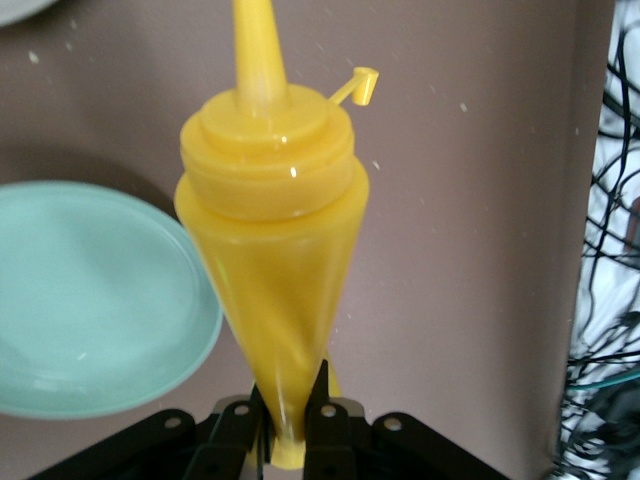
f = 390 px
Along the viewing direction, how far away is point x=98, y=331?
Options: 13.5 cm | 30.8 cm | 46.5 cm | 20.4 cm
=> 30.8 cm
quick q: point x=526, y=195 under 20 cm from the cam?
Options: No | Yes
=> No
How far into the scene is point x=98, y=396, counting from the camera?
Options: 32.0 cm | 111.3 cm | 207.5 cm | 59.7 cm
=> 32.0 cm
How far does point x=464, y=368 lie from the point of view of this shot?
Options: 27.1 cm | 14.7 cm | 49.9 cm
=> 49.9 cm
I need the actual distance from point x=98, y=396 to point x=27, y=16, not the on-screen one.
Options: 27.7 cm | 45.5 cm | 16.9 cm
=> 27.7 cm
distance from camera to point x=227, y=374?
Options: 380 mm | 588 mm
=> 380 mm
